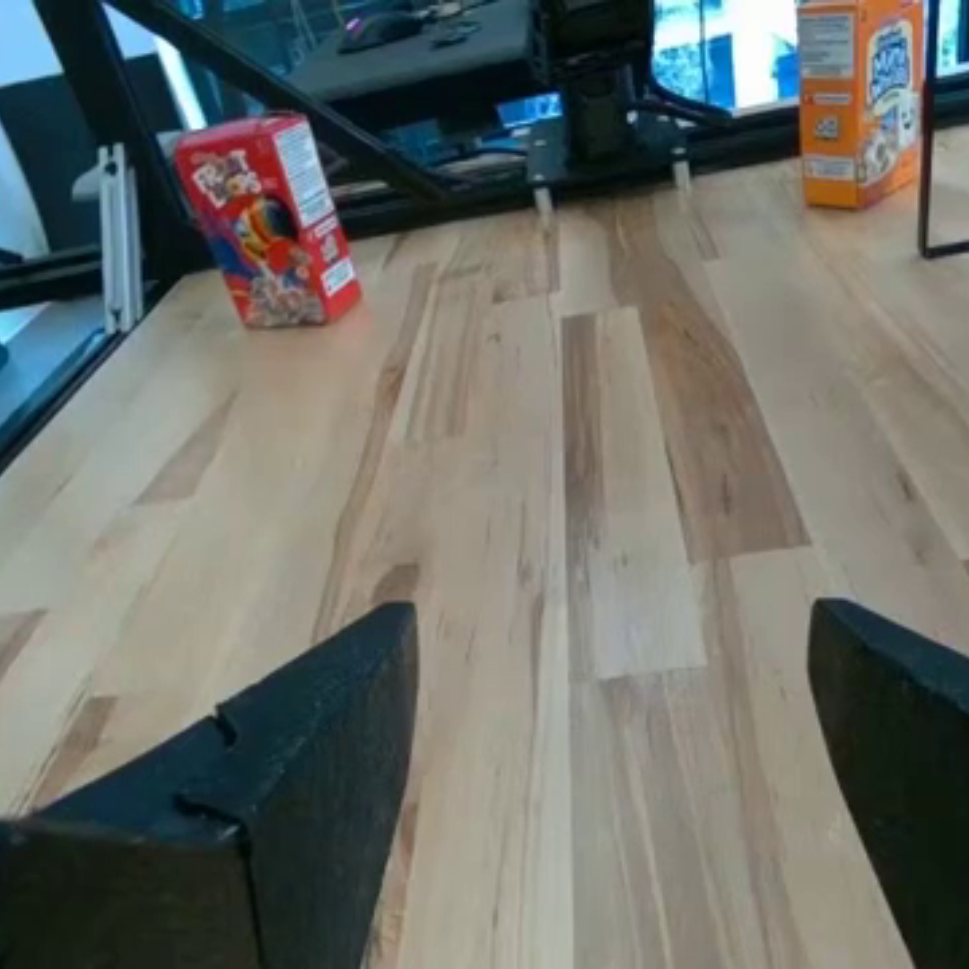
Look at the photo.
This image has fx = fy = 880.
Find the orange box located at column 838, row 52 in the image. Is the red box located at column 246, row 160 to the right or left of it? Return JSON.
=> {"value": "left"}
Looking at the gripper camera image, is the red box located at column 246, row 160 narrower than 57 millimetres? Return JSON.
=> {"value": false}
